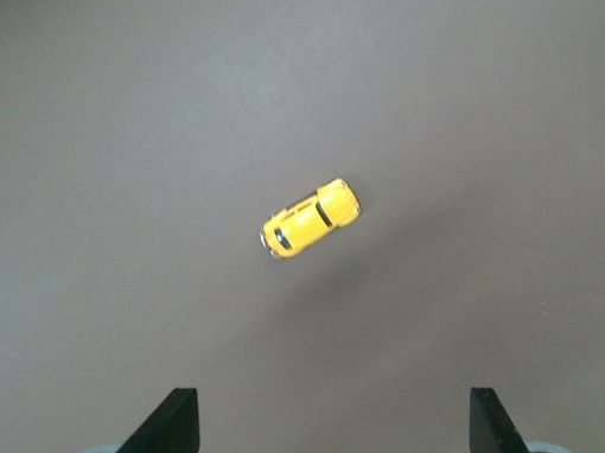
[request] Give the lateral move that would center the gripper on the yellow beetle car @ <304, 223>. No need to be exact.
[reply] Measured left/right from the fingertips, the yellow beetle car @ <304, 223> sits 5 cm left.
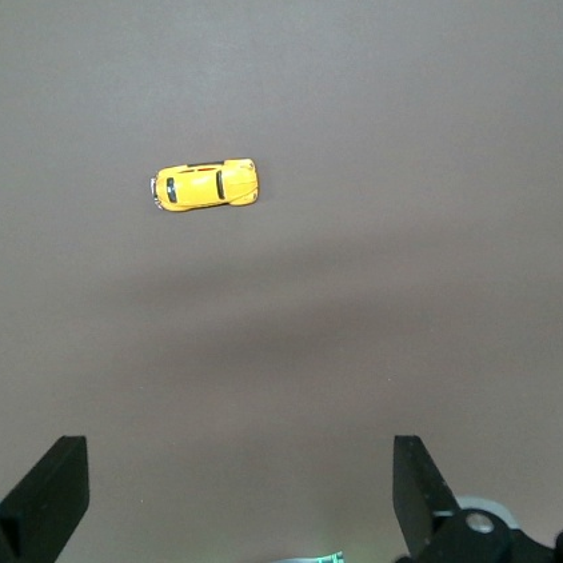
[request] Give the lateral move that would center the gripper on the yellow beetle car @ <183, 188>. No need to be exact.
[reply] Measured left/right from the fingertips, the yellow beetle car @ <183, 188> sits 8 cm left.
